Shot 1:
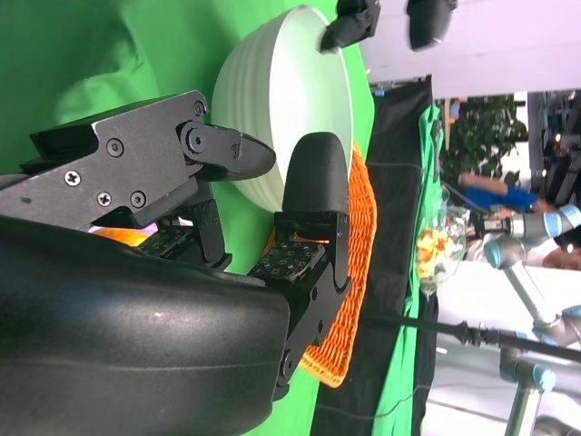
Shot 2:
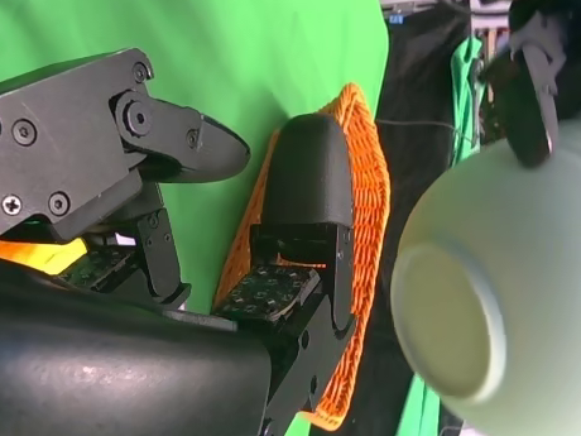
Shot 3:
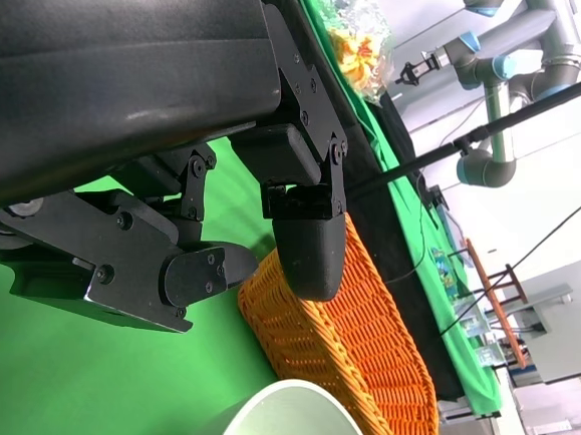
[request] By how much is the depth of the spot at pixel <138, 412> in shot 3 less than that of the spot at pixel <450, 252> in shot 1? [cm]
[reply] 77.9 centimetres
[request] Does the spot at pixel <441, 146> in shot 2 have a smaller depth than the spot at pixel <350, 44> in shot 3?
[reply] No
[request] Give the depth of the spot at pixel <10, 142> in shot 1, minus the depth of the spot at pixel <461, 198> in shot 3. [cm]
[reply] -183.0 centimetres
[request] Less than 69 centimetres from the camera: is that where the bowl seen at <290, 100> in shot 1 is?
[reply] Yes
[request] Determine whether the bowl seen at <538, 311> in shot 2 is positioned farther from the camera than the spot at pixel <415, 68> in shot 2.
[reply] No
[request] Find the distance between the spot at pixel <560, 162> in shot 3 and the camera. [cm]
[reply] Roughly 186.3 centimetres
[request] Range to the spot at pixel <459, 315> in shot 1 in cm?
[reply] Roughly 184.7 centimetres
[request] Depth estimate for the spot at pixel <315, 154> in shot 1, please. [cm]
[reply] Roughly 18.0 centimetres
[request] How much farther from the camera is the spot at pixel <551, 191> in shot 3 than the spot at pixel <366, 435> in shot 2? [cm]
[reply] 106.7 centimetres
